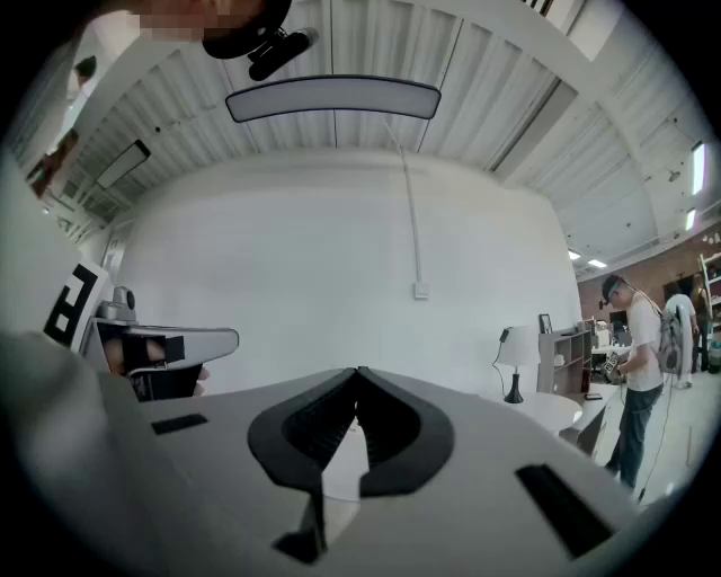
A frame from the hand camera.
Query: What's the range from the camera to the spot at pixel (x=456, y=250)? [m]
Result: 1.011
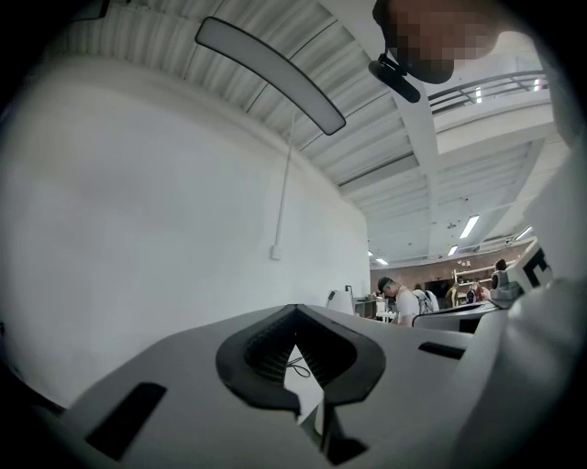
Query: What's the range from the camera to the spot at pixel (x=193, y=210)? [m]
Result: 0.654
